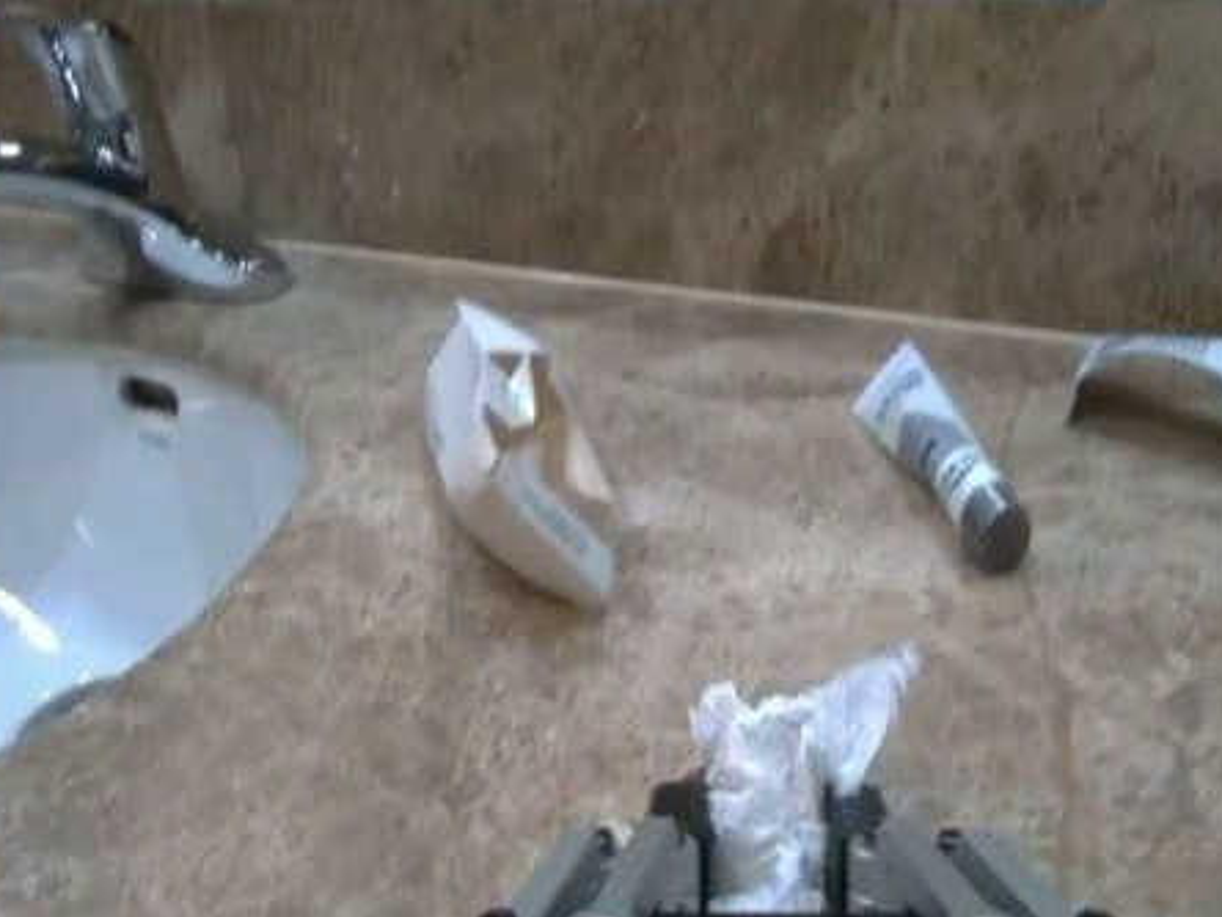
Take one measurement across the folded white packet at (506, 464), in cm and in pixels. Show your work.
Physical span ≈ 5.1 cm
Opposite edges: (444, 496), (582, 427)
Span in the image = √((582 − 444)² + (496 − 427)²) = 154 px
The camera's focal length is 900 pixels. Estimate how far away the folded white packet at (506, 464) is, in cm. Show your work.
Distance = focal length × physical span ÷ span in the image = 900 × 5.1 ÷ 154 = 29.8 cm
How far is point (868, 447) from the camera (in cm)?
37.9
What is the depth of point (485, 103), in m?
0.516
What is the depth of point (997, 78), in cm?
42.4
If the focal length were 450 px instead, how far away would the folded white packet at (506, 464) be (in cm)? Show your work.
Distance = focal length × physical span ÷ span in the image = 450 × 5.1 ÷ 154 = 14.9 cm
